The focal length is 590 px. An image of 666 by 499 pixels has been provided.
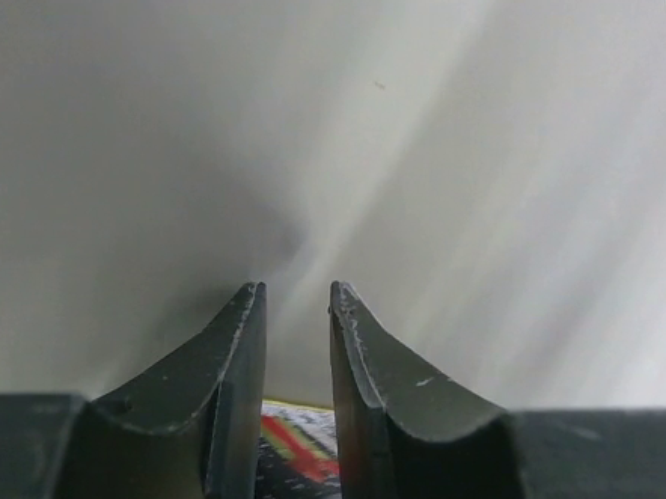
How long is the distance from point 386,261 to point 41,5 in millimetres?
124

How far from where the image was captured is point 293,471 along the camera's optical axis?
6.13 inches

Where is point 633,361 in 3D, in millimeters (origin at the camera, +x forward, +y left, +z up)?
(461, -226, -84)

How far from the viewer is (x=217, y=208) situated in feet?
0.438

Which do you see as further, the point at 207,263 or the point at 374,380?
the point at 207,263

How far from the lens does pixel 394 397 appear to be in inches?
3.12

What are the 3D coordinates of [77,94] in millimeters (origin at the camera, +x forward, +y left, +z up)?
(101, 46, 28)

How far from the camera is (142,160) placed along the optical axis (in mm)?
115

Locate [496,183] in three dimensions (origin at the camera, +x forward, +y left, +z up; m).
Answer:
(0.216, -0.059, 0.024)

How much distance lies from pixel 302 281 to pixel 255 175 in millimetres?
38

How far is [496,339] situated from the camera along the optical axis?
27.0 cm

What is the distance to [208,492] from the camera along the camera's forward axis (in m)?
0.063

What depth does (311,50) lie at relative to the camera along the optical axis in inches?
5.26

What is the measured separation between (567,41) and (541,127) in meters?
0.031

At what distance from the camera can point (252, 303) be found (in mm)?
125

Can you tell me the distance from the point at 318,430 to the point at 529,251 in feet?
0.431

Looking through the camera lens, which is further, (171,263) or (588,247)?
(588,247)

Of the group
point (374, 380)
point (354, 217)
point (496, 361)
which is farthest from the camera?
point (496, 361)

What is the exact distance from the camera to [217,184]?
0.131 metres

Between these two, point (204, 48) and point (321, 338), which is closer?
point (204, 48)

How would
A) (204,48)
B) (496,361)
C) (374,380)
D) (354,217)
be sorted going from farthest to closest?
(496,361) → (354,217) → (204,48) → (374,380)

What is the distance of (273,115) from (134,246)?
4.3 cm

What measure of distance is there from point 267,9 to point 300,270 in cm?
6.9
